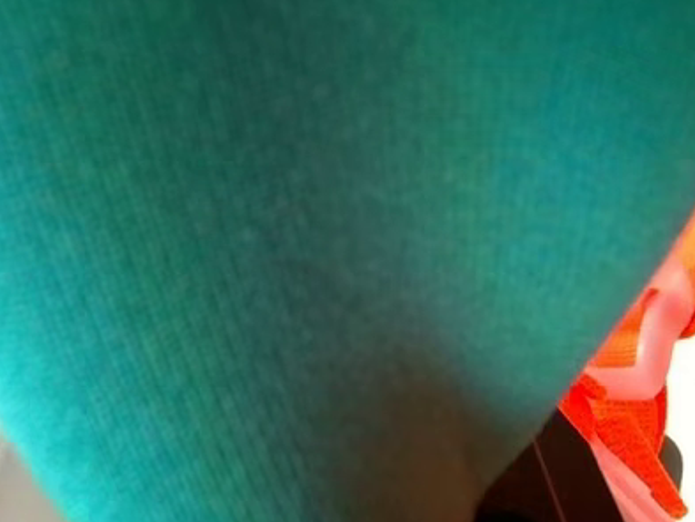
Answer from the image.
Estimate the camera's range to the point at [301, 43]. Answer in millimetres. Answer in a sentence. The distance from the camera to the point at [301, 43] is 47 millimetres.
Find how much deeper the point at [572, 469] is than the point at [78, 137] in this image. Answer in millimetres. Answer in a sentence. The point at [572, 469] is farther from the camera than the point at [78, 137] by 22 millimetres.
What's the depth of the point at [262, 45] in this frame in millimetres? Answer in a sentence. Looking through the camera, the point at [262, 45] is about 46 millimetres away.
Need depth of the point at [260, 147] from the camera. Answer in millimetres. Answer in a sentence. In this image, the depth of the point at [260, 147] is roughly 48 millimetres.
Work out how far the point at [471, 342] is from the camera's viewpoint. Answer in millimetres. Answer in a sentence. The distance from the camera to the point at [471, 342] is 58 millimetres.
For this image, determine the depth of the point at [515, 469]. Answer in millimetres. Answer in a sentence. The estimated depth of the point at [515, 469] from the camera is 66 millimetres.
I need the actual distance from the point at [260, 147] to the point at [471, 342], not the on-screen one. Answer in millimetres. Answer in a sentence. Between the point at [260, 147] and the point at [471, 342], the distance is 24 millimetres.
